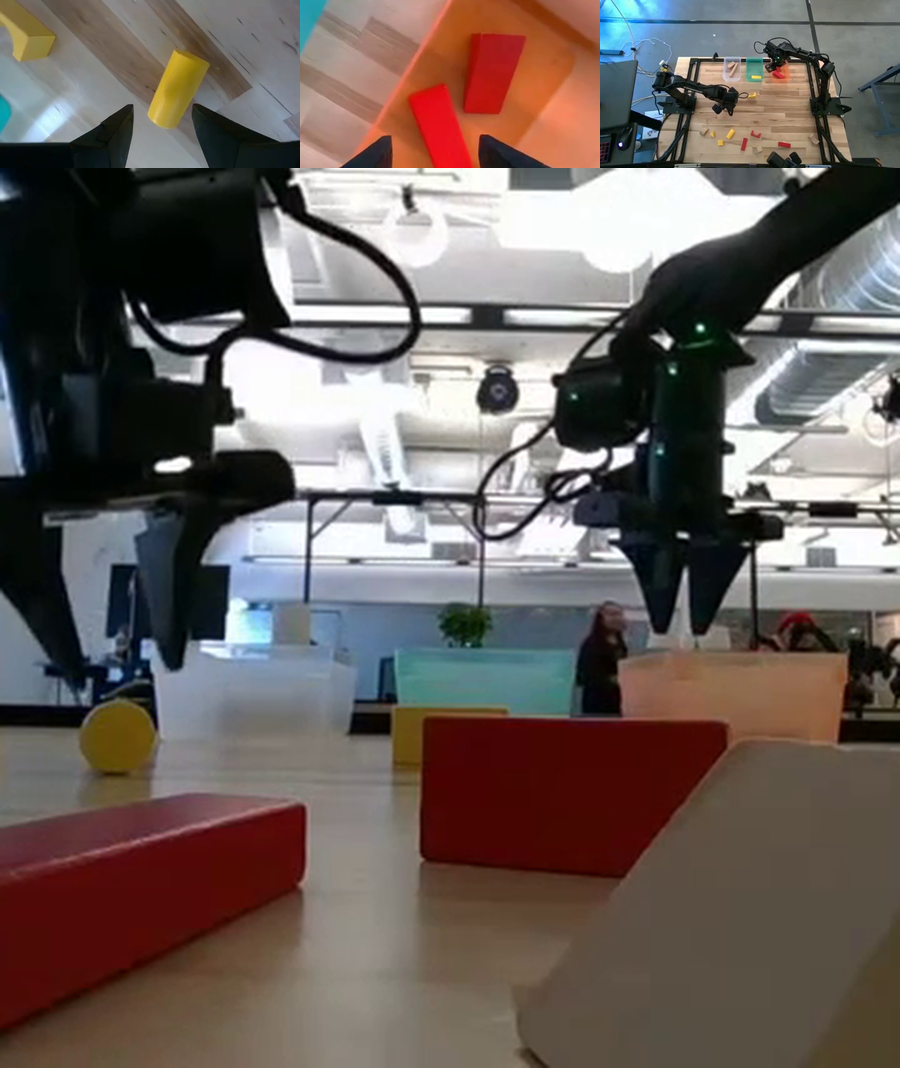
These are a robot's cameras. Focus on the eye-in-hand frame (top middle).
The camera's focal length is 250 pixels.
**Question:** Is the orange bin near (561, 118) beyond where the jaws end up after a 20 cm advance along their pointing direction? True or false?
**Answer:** False.

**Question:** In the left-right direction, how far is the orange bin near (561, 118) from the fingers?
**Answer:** 11.0 cm to the right, approximately.

